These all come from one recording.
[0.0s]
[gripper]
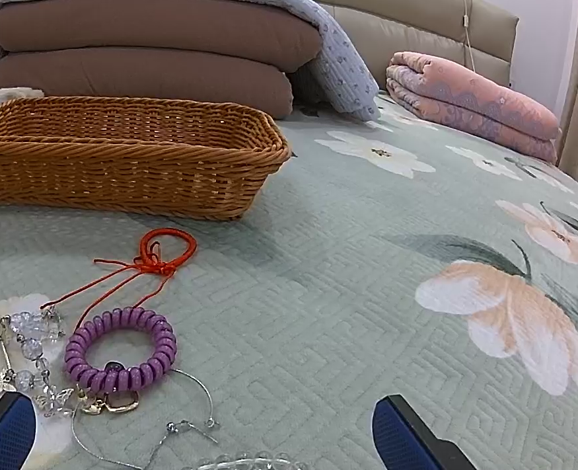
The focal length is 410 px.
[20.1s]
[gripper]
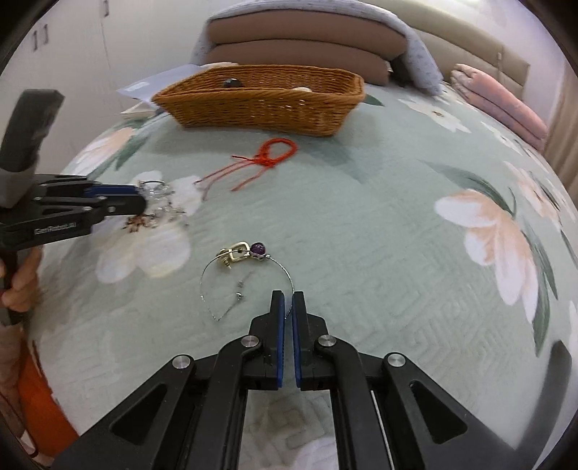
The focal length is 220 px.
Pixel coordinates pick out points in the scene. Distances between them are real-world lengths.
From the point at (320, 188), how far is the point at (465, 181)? ~20.7 cm
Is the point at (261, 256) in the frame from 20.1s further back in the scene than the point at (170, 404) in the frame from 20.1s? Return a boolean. True
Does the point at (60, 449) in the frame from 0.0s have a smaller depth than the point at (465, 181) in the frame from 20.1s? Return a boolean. True
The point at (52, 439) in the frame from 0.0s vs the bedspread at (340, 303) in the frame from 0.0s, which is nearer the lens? The point at (52, 439) in the frame from 0.0s
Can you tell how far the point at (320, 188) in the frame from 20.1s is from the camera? ~19.0 cm
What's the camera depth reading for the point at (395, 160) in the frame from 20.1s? ~22.3 cm
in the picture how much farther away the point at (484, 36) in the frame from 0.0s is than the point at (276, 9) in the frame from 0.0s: ~96.7 cm
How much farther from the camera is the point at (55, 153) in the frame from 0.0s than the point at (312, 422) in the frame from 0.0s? ~6.9 cm
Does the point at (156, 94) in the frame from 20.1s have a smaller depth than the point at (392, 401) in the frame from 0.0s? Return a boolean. False
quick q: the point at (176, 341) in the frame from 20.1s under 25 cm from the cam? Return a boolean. True
